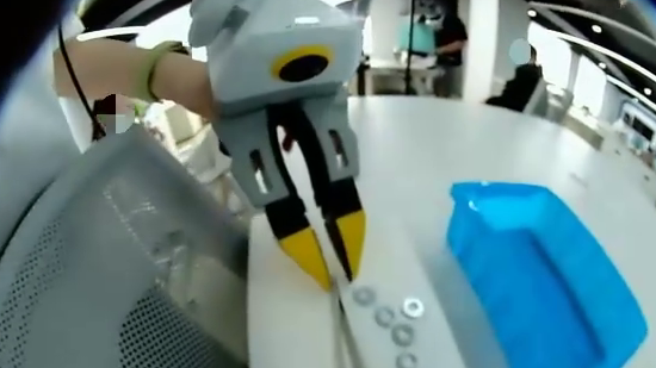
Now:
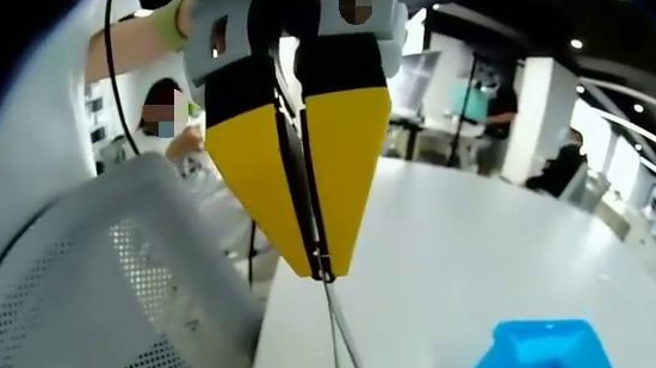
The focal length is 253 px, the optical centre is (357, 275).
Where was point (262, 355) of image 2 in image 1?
[252, 264]
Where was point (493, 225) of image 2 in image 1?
[449, 133]
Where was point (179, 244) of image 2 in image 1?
[163, 187]
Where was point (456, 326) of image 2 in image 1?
[423, 209]
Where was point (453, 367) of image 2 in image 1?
[427, 240]
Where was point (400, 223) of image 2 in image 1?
[357, 142]
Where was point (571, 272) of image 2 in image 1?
[536, 165]
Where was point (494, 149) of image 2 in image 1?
[449, 77]
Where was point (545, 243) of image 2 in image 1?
[505, 144]
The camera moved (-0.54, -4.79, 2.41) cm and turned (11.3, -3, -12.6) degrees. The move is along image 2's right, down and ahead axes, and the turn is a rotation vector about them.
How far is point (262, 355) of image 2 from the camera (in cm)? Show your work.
In image 1: (252, 264)
Lens distortion: too large to triangulate
Depth ≈ 17.3 cm
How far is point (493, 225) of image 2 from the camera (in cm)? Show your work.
In image 1: (449, 133)
Lens distortion: too large to triangulate
Depth ≈ 39.6 cm
